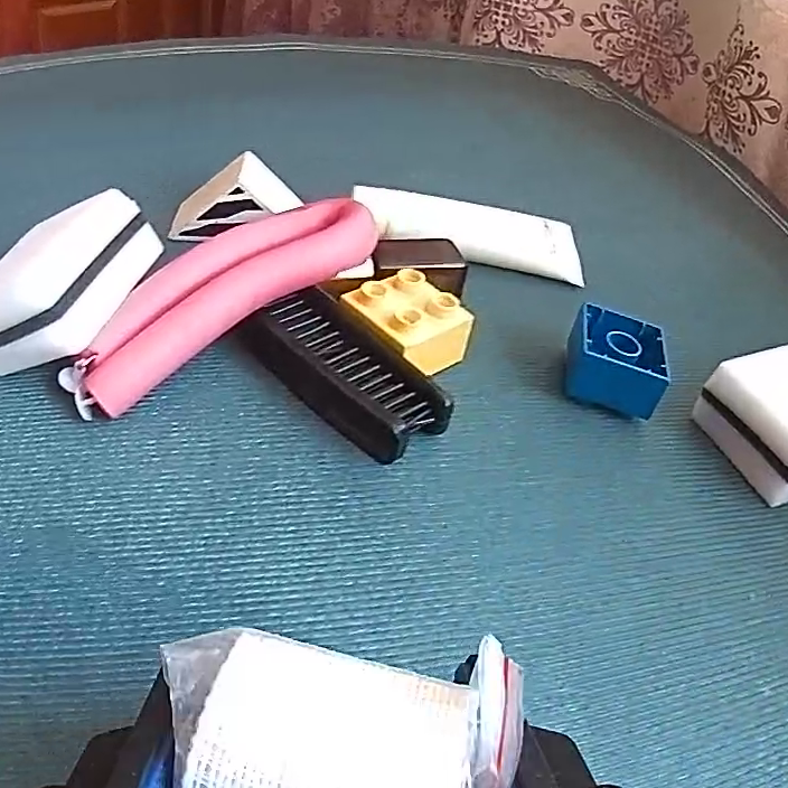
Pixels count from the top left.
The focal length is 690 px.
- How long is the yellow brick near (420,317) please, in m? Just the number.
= 0.037
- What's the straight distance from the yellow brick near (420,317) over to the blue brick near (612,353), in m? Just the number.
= 0.066
